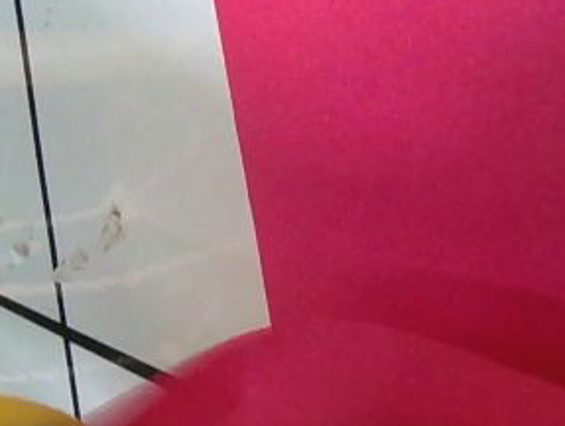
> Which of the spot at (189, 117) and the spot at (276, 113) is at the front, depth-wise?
The spot at (276, 113).
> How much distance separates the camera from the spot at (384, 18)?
~9.6 cm.
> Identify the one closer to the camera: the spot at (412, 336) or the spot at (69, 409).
The spot at (412, 336).
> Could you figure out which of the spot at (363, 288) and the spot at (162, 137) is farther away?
The spot at (162, 137).
